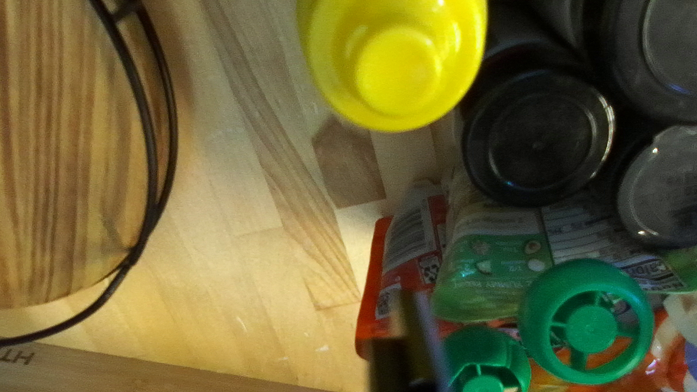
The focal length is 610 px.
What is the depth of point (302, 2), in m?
0.151
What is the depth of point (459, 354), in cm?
18.7
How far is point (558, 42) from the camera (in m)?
0.177
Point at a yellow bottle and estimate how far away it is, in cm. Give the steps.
Pixel: (393, 3)
Edges: (301, 40), (483, 40)
Span in pixels = 483 - 301 = 182 px
Real span ≈ 4.1 cm
Depth = focal length · real span / span in pixels = 610 · 4.1 / 182 = 13.7 cm
